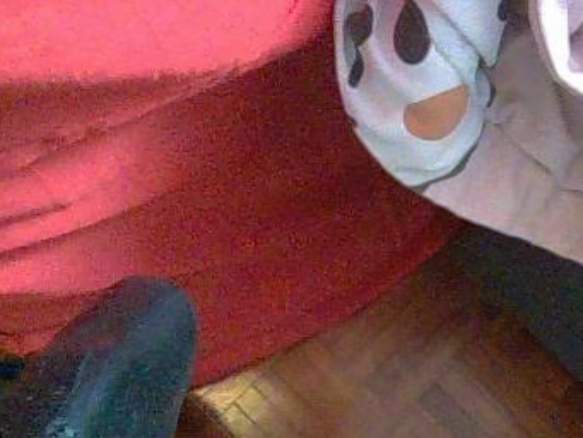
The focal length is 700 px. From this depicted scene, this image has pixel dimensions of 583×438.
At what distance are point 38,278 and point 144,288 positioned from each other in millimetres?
209

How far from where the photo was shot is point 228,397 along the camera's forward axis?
0.64 m

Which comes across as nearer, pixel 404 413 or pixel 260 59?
pixel 260 59

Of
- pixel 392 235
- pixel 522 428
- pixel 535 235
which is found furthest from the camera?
pixel 522 428

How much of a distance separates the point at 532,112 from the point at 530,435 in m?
0.43

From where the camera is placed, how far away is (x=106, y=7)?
0.18 m

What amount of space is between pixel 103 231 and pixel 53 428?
9.40 inches

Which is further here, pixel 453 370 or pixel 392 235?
pixel 453 370

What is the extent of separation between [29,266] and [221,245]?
0.11 metres

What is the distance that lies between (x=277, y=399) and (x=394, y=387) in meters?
0.11

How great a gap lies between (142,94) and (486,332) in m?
0.52

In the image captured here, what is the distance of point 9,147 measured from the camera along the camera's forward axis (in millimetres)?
213

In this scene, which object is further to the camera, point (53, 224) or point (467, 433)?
point (467, 433)

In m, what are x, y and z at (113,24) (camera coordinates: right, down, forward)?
(-0.045, -0.049, 0.187)

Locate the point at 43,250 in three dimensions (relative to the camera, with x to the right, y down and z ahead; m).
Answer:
(-0.095, 0.013, 0.278)

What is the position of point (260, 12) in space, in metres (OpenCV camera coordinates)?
(-0.009, -0.065, 0.228)

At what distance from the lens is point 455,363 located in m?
0.65

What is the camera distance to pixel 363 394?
2.111 ft

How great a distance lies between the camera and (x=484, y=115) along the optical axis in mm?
295

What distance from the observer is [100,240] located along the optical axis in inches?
11.70

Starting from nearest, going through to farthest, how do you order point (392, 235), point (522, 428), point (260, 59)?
point (260, 59)
point (392, 235)
point (522, 428)

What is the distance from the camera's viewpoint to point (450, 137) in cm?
28.0

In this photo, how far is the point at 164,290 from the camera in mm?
96
